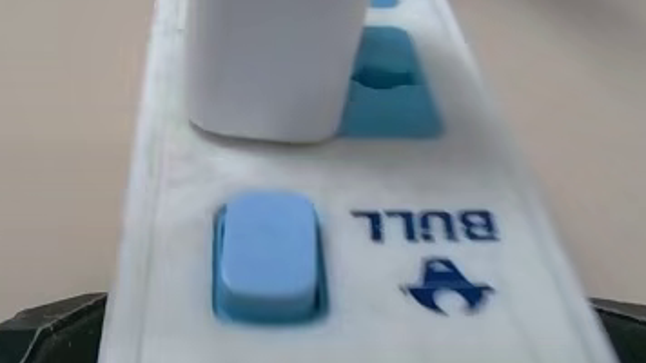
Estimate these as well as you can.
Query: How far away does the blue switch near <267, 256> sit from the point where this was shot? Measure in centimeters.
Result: 7.8 centimeters.
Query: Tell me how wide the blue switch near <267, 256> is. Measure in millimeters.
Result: 12 millimeters.
